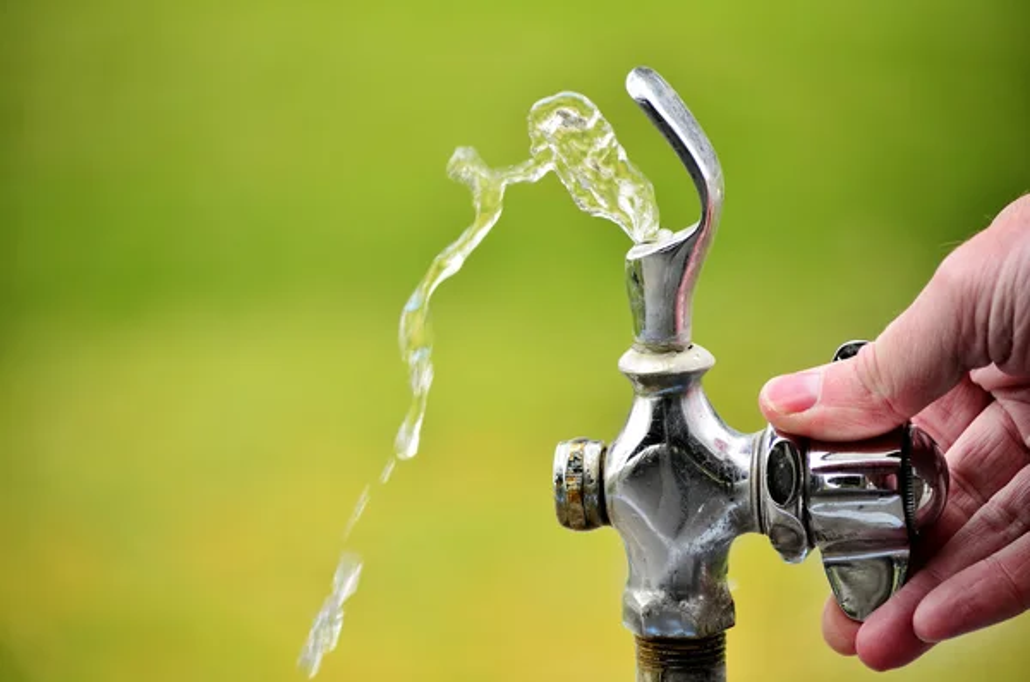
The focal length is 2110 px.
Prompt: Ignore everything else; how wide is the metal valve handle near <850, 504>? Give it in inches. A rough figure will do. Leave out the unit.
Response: 2

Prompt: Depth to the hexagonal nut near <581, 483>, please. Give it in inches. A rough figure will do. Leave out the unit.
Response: 20

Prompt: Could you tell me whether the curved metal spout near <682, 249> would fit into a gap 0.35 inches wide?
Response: no

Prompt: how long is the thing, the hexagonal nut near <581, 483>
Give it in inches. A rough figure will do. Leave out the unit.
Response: 1

